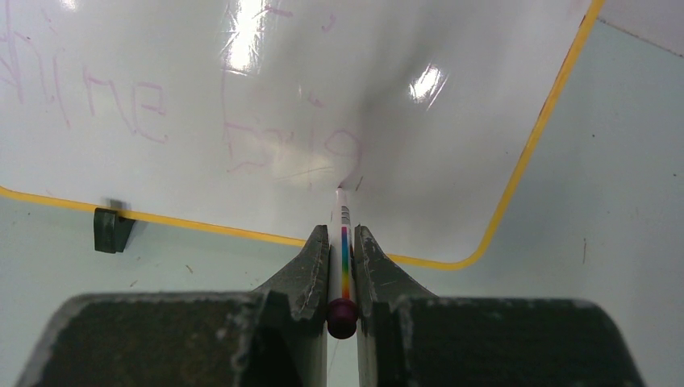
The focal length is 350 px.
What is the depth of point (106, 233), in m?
0.226
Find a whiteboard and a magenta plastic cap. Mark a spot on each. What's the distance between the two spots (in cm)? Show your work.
Whiteboard: at (200, 110), depth ≈ 20.7 cm
Magenta plastic cap: at (343, 310), depth ≈ 8.9 cm
Gap in the image plane ≈ 11.8 cm
Depth gap = 20.7 - 8.9 = 11.8 cm
Straight-line distance = √(gap in the image plane² + depth gap²) = √(11.8² + 11.8²) = 16.7 cm
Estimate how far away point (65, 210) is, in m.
0.250
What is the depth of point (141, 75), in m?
0.197
